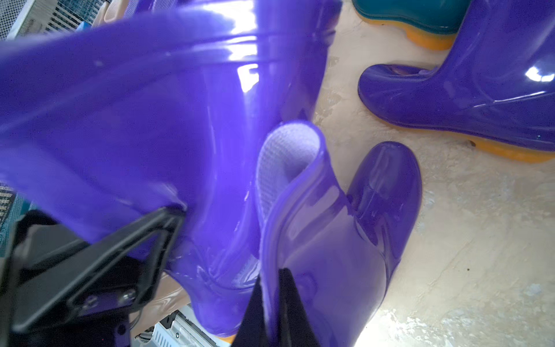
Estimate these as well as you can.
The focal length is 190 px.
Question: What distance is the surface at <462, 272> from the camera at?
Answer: Depth: 23.7 cm.

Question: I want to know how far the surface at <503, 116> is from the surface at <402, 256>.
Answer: ~19.0 cm

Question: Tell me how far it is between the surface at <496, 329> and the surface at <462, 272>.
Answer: Close to 5.4 cm.

